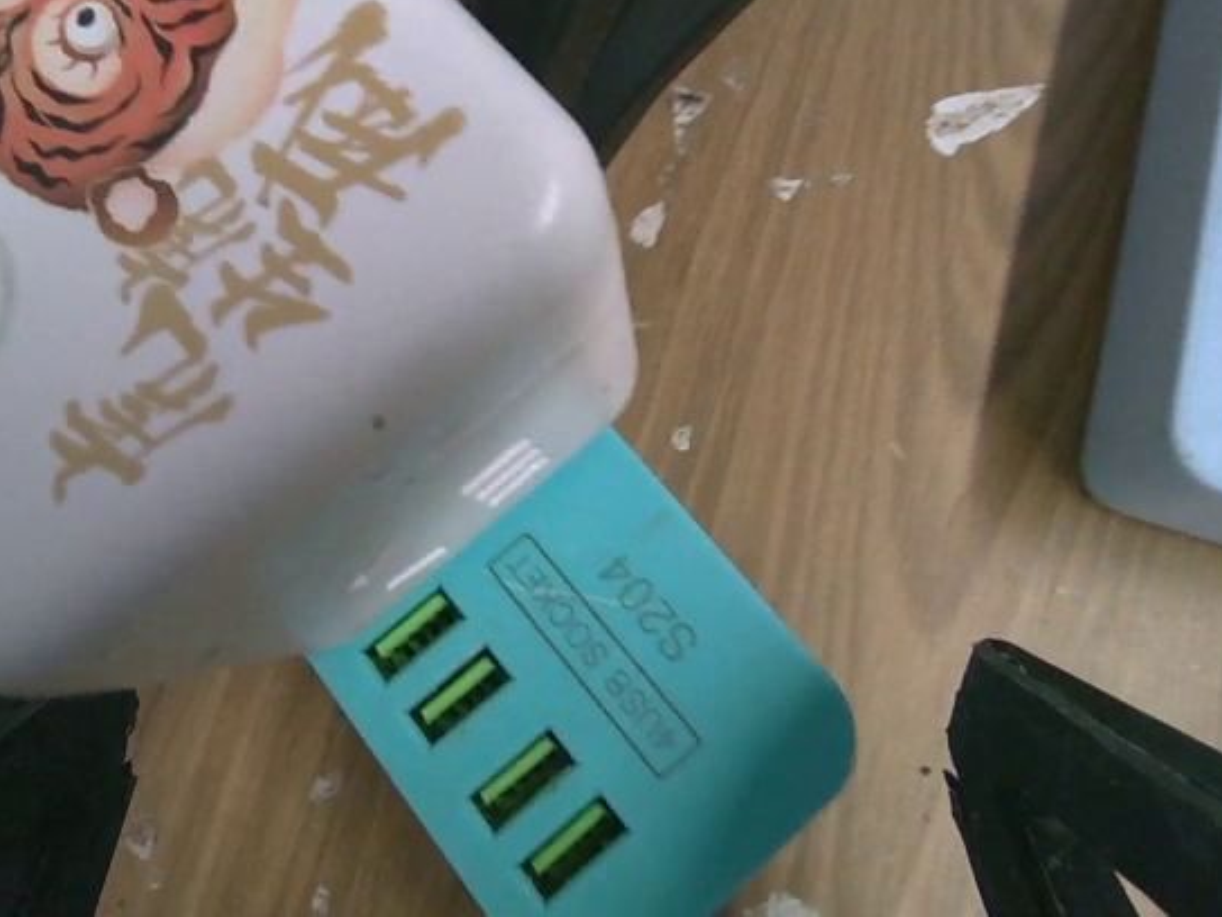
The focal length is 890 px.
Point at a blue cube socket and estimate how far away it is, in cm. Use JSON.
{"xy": [591, 709], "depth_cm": 9.4}
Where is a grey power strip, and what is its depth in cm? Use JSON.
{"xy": [1171, 428], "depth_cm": 11.5}
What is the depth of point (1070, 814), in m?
0.074
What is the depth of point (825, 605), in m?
0.136
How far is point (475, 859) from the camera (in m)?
0.092
